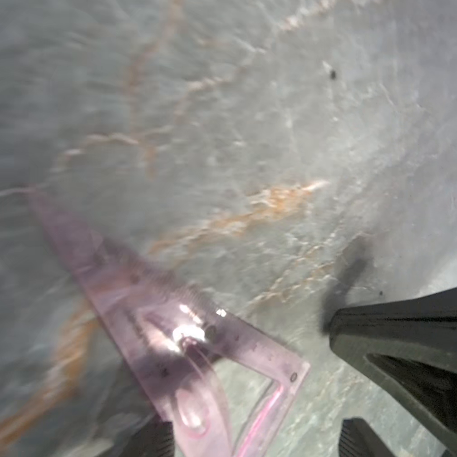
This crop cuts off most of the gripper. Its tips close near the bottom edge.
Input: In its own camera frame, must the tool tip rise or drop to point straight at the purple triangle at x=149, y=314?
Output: up
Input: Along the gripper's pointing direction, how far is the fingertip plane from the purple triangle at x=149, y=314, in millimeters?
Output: 8
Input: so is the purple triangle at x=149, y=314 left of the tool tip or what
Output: Yep
